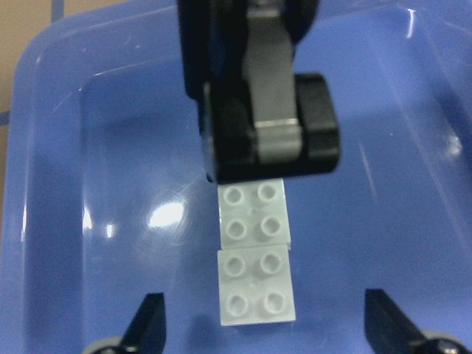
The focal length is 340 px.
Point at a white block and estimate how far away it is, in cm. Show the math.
Pixel: (254, 279)
Endpoints: (253, 248), (258, 323)
Size in pixels = sqrt((258 - 253)^2 + (323 - 248)^2) = 75 px
True size ≈ 3.0 cm
Depth = focal length * true size / size in pixels = 340 * 3.0 / 75 = 13.6 cm
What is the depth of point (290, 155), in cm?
6.8
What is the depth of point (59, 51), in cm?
20.4
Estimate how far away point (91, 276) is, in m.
0.179
